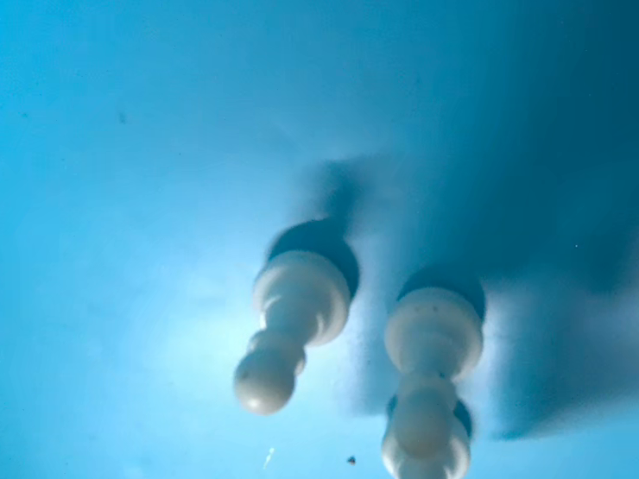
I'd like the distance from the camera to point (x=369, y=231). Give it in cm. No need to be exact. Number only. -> 9
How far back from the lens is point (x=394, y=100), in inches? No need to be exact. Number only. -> 3
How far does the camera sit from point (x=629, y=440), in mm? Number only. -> 96
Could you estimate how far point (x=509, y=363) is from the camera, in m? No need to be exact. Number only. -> 0.10
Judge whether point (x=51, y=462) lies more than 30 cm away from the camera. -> No
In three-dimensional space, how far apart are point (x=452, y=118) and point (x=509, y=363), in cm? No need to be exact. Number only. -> 4
